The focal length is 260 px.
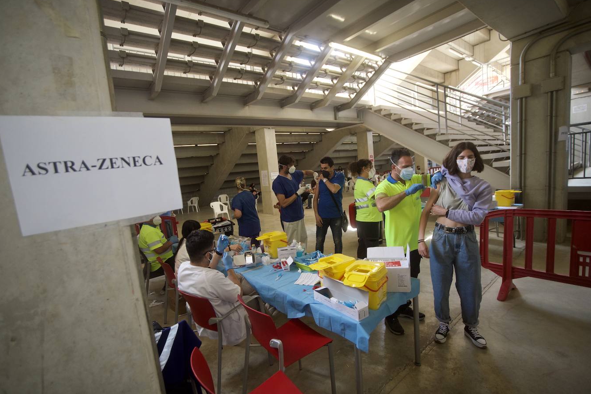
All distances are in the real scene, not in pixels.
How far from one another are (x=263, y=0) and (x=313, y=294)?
3985 millimetres

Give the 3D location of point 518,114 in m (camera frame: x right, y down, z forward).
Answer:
(4.00, -1.48, 4.68)

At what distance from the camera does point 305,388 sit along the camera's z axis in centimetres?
196

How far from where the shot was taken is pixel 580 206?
5996 mm

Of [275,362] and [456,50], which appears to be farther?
[456,50]

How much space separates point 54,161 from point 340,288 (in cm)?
160

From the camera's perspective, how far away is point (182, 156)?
9.19 m

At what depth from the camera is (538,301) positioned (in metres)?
2.86

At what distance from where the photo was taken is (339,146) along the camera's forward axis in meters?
13.3

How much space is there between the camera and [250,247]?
3092 millimetres

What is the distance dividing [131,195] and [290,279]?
168 cm

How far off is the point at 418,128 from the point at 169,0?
592 cm

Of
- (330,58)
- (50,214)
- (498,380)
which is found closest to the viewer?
(50,214)

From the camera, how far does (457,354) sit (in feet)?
7.11

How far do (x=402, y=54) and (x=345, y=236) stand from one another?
451cm

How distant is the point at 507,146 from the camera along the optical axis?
6.29m

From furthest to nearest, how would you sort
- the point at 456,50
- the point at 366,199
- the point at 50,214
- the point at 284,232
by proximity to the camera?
the point at 456,50 → the point at 366,199 → the point at 284,232 → the point at 50,214

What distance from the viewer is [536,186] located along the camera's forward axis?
15.2 feet

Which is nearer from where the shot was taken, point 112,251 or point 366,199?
point 112,251

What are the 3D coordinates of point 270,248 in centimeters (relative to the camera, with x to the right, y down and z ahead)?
(-27, 56, 279)

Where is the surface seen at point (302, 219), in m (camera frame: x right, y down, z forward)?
(0.11, 0.35, 4.06)

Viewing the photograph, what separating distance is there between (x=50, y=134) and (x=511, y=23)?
577 centimetres

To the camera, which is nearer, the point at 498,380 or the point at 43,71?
the point at 43,71
